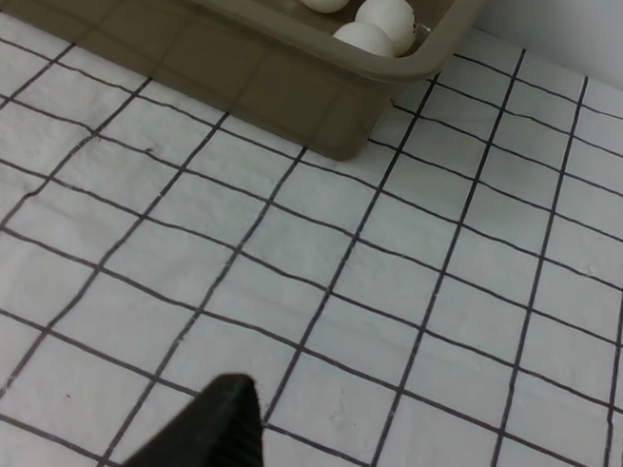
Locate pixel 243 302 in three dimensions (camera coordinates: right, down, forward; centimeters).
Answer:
(-3.3, 3.5, 44.2)

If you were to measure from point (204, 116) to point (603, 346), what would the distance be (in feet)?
0.91

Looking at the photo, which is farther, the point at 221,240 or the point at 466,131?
the point at 466,131

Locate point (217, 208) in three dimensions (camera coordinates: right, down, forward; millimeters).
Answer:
(-52, -14, 491)

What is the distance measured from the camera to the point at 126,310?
1.417 ft

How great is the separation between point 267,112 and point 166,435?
1.368 ft

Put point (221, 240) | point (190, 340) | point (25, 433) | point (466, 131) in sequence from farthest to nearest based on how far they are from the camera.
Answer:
point (466, 131)
point (221, 240)
point (190, 340)
point (25, 433)

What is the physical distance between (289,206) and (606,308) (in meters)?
0.19

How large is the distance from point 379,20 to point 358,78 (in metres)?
0.13

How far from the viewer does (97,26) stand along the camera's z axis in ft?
1.65

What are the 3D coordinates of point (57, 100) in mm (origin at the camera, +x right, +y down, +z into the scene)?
(-153, -81, 547)

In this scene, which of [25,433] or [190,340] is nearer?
[25,433]

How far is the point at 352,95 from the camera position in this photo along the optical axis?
45.4 centimetres

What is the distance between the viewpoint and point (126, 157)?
515mm

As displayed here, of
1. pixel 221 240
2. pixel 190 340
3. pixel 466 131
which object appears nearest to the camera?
pixel 190 340

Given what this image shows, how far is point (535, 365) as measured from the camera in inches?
16.83

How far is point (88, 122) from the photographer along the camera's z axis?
1.755ft

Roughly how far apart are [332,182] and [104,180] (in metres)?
0.13

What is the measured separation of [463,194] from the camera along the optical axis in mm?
523

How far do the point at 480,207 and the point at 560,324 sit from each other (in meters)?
0.10

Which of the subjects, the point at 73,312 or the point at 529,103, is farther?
the point at 529,103

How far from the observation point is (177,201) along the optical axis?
0.49 metres

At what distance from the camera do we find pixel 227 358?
0.42 metres
